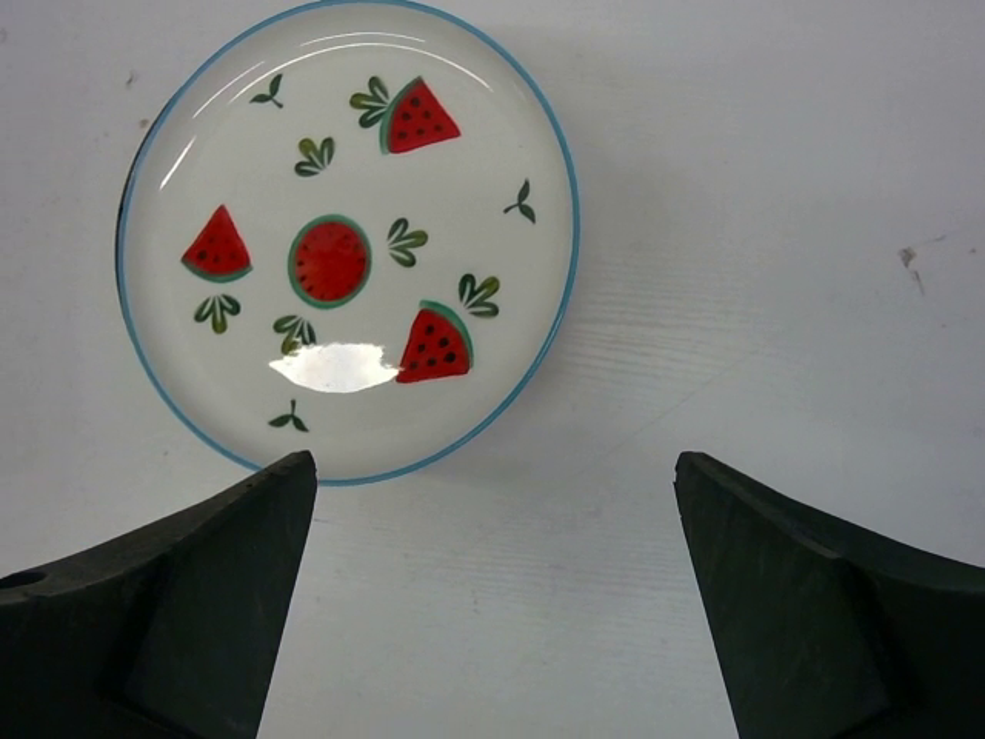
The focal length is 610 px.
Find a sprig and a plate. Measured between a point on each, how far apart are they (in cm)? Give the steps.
Sprig: pixel (402, 239), depth: about 25.8 cm
Plate: pixel (347, 234), depth: about 26.3 cm
Gap across the image: about 2.5 cm
Depth gap = 26.3 - 25.8 = 0.5 cm
Total distance = sqrt(gap across the image^2 + depth gap^2) = sqrt(2.5^2 + 0.5^2) = 2.5 cm
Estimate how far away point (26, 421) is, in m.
0.359
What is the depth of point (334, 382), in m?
0.259
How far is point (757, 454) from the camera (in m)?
0.311
